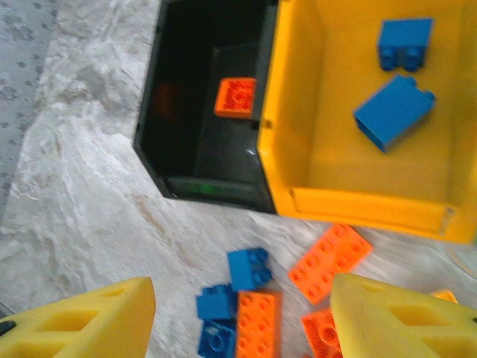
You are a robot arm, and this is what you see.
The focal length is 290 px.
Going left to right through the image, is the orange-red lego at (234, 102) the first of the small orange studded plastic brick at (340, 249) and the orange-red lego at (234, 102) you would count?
yes
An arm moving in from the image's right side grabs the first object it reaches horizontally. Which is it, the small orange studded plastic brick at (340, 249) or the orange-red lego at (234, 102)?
the small orange studded plastic brick
